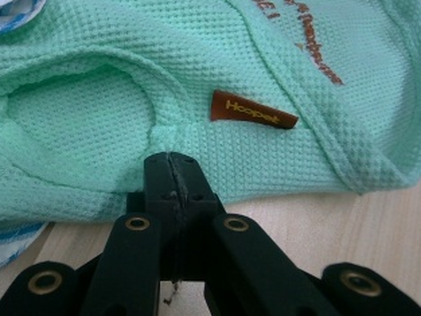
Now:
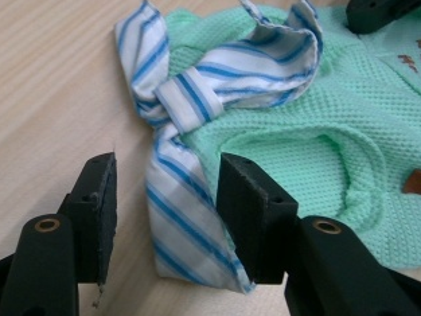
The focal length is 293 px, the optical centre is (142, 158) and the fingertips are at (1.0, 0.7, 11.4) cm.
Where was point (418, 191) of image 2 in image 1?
[227, 116]
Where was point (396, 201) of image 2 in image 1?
[202, 131]
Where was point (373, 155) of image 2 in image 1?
[166, 80]
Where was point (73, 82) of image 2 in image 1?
out of view
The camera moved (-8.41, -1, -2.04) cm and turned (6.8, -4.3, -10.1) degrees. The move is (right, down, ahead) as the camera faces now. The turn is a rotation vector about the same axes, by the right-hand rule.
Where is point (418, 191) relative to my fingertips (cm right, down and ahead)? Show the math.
In image 1: (227, 116)
Lens distortion: small
Corrected for the turn = (227, 116) rotated by (-6.8, 4.3, 10.1) degrees = (254, 168)
Parallax in x = 254 - 418 = -164 px
Pixels from centre = 254 - 142 = 112 px
Depth = (focal length * move right - pixels from centre * move ahead) / parallax = (293 * (-8.41) - 112 * (-2.04)) / (-164) = (-2464.13 - (-228.48)) / (-164) = -2235.65 / (-164) = 13.6 cm
Right of the camera ≈ 13.0 cm
Down from the camera ≈ 1.5 cm
From the fingertips = (right, down, depth) - fingertips = (13.0, 1.5, 13.6) - (1.0, 0.7, 11.4) = (12.0, 0.8, 2.2) cm
Is that point where the fingertips would close? no
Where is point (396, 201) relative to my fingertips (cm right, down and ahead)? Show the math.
In image 1: (202, 131)
Lens distortion: small
Corrected for the turn = (202, 131) rotated by (-6.8, 4.3, 10.1) degrees = (226, 179)
Parallax in x = 226 - 396 = -170 px
Pixels from centre = 226 - 142 = 84 px
Depth = (focal length * move right - pixels from centre * move ahead) / parallax = (293 * (-8.41) - 84 * (-2.04)) / (-170) = (-2464.13 - (-171.36)) / (-170) = -2292.77 / (-170) = 13.5 cm
Right of the camera = (x - centre x) * depth / focal length = (396 - 142) * 13.5 / 293 = 11.7 cm
Down from the camera = (y - centre y) * depth / focal length = (201 - 158) * 13.5 / 293 = 2.0 cm
From the fingertips = (right, down, depth) - fingertips = (11.7, 2.0, 13.5) - (1.0, 0.7, 11.4) = (10.7, 1.3, 2.1) cm
Is that point where the fingertips would close? no
